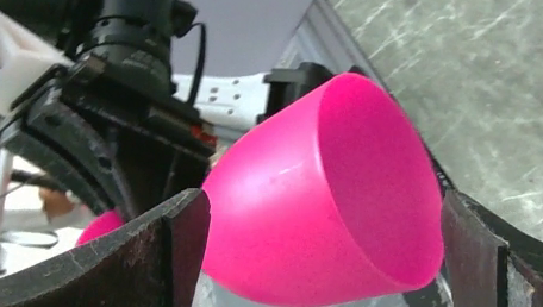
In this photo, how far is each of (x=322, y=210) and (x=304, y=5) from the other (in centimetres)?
71.3

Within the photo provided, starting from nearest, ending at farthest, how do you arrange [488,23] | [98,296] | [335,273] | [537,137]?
[98,296] → [335,273] → [537,137] → [488,23]

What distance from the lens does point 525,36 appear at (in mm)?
462

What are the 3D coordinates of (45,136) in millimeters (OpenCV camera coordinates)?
(-116, -9, 288)

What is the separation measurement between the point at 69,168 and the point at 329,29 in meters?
0.552

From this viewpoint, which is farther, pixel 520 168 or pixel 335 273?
pixel 520 168

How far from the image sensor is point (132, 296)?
3.95 inches

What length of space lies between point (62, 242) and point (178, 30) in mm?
3008

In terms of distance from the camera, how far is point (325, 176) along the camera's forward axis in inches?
6.31

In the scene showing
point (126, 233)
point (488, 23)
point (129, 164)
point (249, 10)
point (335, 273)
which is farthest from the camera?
point (249, 10)

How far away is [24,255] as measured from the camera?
3034mm

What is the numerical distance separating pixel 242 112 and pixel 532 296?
498mm

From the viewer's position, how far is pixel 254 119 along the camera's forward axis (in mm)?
553

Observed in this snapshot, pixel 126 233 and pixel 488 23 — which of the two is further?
pixel 488 23

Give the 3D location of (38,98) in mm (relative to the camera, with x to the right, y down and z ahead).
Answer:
(-117, -29, 279)

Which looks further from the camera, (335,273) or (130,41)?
(130,41)

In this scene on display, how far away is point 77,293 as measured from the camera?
3.24 inches

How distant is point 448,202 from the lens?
0.130 m

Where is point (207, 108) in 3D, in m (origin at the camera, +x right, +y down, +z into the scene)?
(-0.067, -0.049, 0.577)

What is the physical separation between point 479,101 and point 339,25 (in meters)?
0.304

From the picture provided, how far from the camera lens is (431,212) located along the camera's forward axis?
0.208 metres

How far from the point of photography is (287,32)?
2.807 feet

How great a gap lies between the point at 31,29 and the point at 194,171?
13.6 cm
